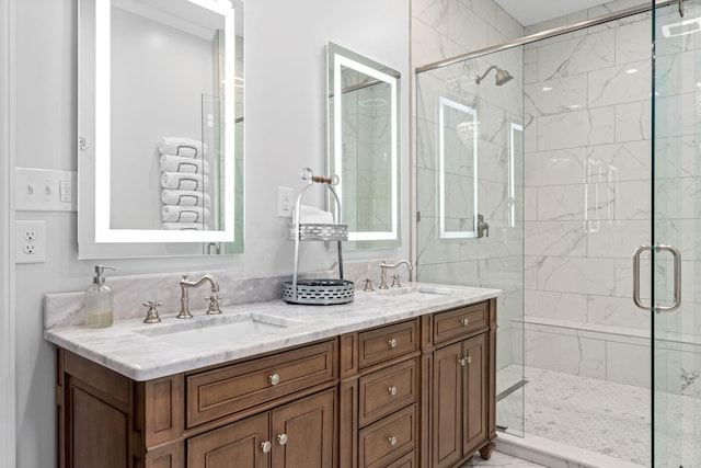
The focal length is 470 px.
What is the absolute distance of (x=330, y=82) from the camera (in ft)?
7.29

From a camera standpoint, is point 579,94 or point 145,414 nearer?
point 145,414

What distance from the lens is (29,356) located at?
130 centimetres

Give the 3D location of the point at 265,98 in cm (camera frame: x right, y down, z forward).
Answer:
(-35, -56, 194)

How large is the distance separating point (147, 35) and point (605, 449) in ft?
8.90

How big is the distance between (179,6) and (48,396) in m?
1.33

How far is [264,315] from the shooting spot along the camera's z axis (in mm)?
1627

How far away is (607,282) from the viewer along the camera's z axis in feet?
11.1

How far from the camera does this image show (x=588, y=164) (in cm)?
341

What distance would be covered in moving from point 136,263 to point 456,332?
131cm

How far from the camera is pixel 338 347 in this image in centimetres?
148

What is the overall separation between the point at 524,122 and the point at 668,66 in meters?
1.77

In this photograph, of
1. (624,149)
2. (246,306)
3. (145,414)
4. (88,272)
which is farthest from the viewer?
(624,149)

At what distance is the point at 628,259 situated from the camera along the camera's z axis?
3271 millimetres

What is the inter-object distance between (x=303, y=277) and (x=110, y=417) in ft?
3.54

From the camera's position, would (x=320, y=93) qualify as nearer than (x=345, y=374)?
No

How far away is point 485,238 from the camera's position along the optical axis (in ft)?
9.02

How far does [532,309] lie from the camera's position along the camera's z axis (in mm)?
3617

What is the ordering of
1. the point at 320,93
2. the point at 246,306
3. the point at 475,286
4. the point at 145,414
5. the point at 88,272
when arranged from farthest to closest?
the point at 475,286
the point at 320,93
the point at 246,306
the point at 88,272
the point at 145,414

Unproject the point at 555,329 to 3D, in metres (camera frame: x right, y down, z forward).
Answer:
(1.51, 0.70, 3.44)

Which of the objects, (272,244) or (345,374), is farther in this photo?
(272,244)

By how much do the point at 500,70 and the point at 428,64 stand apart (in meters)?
0.42

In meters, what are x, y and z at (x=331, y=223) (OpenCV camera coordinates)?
(-0.08, -0.05, 2.04)
